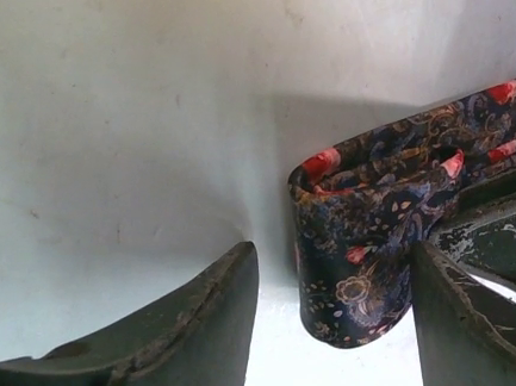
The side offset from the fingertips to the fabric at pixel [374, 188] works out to 1.3 cm to the right.
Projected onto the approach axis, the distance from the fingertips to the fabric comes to 0.6 cm.
